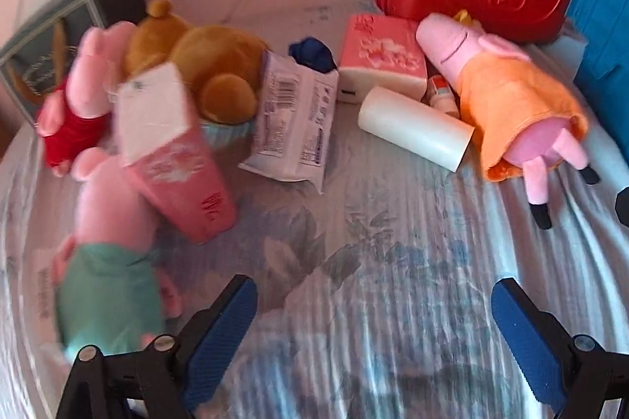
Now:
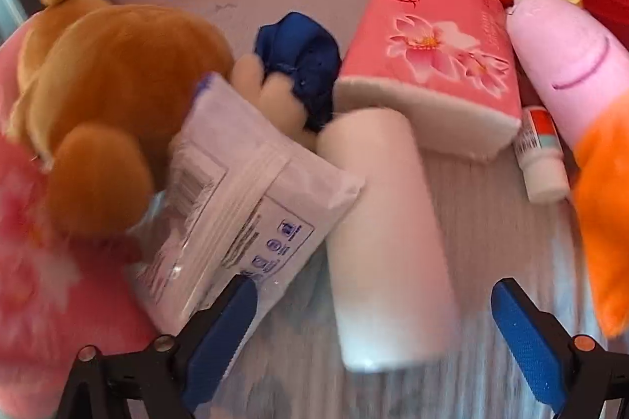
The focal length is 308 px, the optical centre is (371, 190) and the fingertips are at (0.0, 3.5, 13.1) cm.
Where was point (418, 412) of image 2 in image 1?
[388, 222]
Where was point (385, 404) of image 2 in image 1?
[368, 217]
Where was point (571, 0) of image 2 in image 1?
[461, 15]
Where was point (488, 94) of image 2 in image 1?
[409, 70]
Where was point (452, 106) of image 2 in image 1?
[392, 76]
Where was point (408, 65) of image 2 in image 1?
[370, 61]
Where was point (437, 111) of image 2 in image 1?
[386, 80]
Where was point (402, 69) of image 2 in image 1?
[367, 62]
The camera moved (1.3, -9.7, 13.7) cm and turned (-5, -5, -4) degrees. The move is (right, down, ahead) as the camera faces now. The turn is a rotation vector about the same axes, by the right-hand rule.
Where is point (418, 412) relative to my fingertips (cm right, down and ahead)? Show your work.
In image 1: (388, 222)
Lens distortion: too large to triangulate
Depth by eye ≈ 11.4 cm
Right of the camera ≈ 2.2 cm
Down from the camera ≈ 10.3 cm
Offset = (right, down, depth) - fingertips = (2.2, 10.3, 11.4) - (0.0, 3.5, 13.1) = (2.2, 6.8, -1.7) cm
Between the fingers? no
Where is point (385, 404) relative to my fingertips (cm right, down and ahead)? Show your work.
In image 1: (368, 217)
Lens distortion: too large to triangulate
Depth by eye ≈ 11.6 cm
Right of the camera ≈ 0.7 cm
Down from the camera ≈ 9.8 cm
Offset = (right, down, depth) - fingertips = (0.7, 9.8, 11.6) - (0.0, 3.5, 13.1) = (0.7, 6.3, -1.5) cm
Between the fingers? no
